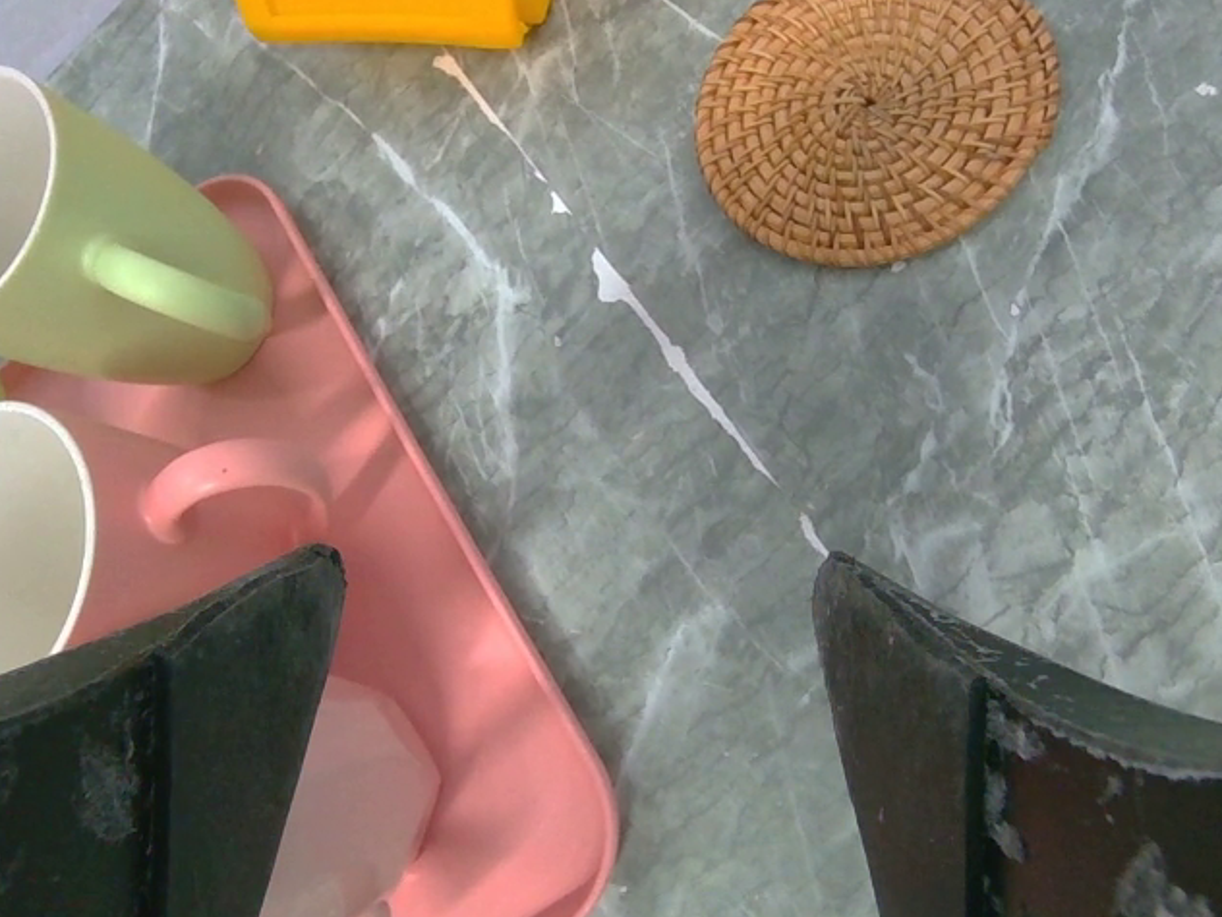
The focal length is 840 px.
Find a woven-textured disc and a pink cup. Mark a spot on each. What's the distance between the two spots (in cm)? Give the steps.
Woven-textured disc: pixel (878, 95), depth ≈ 25.5 cm
Pink cup: pixel (58, 527), depth ≈ 25.5 cm
Offset across the image ≈ 28.5 cm
Depth offset = 25.5 - 25.5 = 0.0 cm
Straight-line distance = √(offset across the image² + depth offset²) = √(28.5² + 0.0²) = 28.5 cm
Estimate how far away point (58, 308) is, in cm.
23.9
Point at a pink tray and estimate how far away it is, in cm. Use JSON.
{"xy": [515, 859], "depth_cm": 25.2}
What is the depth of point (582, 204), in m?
0.289
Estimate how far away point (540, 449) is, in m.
0.277
